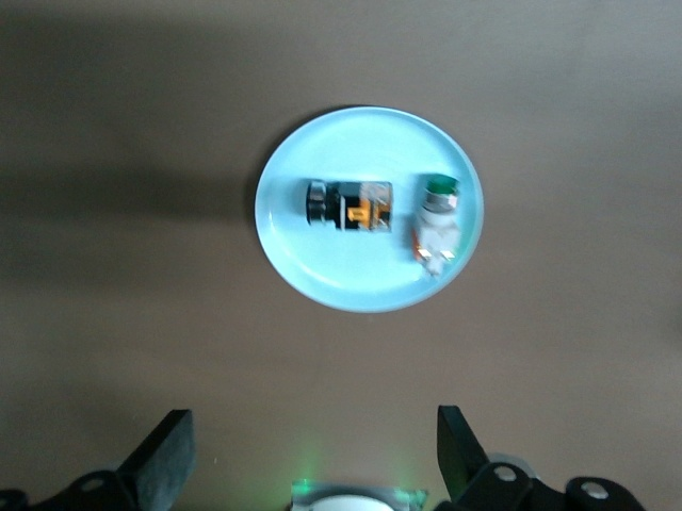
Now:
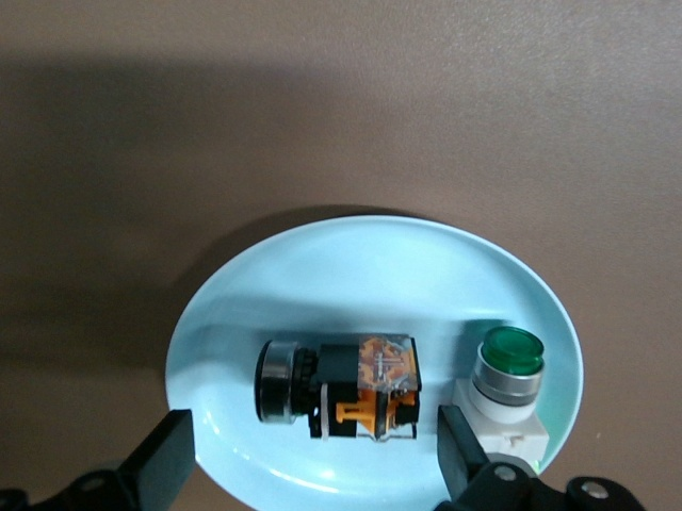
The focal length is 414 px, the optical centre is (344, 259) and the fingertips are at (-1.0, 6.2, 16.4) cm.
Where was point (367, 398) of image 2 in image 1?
[364, 206]
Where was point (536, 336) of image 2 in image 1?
[456, 179]
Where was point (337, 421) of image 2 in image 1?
[349, 220]
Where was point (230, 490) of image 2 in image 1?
[284, 274]
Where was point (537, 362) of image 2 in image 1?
[453, 189]
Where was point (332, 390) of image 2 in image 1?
[347, 201]
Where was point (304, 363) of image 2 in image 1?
[331, 193]
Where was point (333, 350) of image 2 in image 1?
[346, 183]
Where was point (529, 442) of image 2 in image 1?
[450, 235]
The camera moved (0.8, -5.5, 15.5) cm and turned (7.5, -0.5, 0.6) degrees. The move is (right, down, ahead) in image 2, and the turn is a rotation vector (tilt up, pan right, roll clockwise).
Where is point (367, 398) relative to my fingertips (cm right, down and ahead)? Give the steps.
Same point in image 1: (364, 206)
Lens distortion: small
Corrected for the turn = (364, 206) rotated by (-7.5, 0.5, -0.6) degrees = (367, 260)
Shift in y = 260 - 398 = -138 px
Pixels from centre = 260 - 259 = 1 px
Depth = (focal length * move down - pixels from centre * move ahead) / shift = (414 * (-5.5) - 1 * 15.5) / (-138) = (-2277 - 15.5) / (-138) = -2292.5 / (-138) = 16.6 cm
Right of the camera = (x - centre x) * depth / focal length = (367 - 344) * 16.6 / 414 = 0.9 cm
Down from the camera = (y - centre y) * depth / focal length = (398 - 259) * 16.6 / 414 = 5.6 cm
Offset = (right, down, depth) - fingertips = (0.9, 5.6, 16.6) - (-1.0, 6.2, 16.4) = (1.9, -0.6, 0.2) cm
Between the fingers? yes
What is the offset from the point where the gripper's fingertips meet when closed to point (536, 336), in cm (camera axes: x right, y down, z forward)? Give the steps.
Same point in image 1: (456, 179)
Lens distortion: small
Corrected for the turn = (456, 179) rotated by (-7.5, 0.5, -0.6) degrees = (457, 233)
Shift in y = 233 - 336 = -103 px
Pixels from centre = 233 - 259 = -26 px
Depth = (focal length * move down - pixels from centre * move ahead) / shift = (414 * (-5.5) - (-26) * 15.5) / (-103) = (-2277 - (-403)) / (-103) = -1874 / (-103) = 18.2 cm
Right of the camera = (x - centre x) * depth / focal length = (536 - 344) * 18.2 / 414 = 8.4 cm
Down from the camera = (y - centre y) * depth / focal length = (336 - 259) * 18.2 / 414 = 3.4 cm
Offset = (right, down, depth) - fingertips = (8.4, 3.4, 18.2) - (-1.0, 6.2, 16.4) = (9.4, -2.8, 1.8) cm
Between the fingers? no
